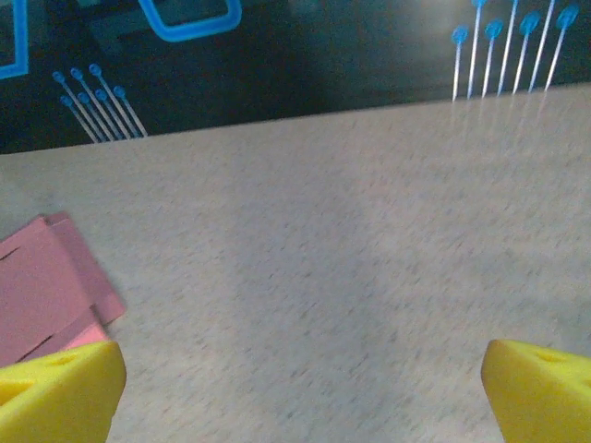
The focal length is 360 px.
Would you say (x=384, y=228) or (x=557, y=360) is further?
(x=384, y=228)

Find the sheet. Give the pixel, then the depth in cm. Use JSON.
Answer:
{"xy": [46, 286], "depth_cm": 43.9}

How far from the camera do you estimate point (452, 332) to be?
29.0cm

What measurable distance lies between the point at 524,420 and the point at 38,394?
9.8 cm

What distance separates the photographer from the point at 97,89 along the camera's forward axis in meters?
0.58

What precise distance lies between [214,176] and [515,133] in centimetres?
38.3

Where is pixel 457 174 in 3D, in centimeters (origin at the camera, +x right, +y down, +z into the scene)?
(17.8, -5.6, 40.0)

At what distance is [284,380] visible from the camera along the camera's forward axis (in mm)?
297

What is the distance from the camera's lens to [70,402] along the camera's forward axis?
7.4 cm

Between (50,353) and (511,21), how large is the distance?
62.3 centimetres

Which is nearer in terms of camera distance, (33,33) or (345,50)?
(345,50)

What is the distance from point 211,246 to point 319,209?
13.2 centimetres

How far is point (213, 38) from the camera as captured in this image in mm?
483

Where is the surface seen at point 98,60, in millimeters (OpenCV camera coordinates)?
(-298, -248, 537)

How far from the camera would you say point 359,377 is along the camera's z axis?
0.28 m

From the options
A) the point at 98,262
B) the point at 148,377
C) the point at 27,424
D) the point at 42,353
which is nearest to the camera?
the point at 27,424

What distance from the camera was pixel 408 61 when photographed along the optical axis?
18.29 inches

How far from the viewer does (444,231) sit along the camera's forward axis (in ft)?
1.17
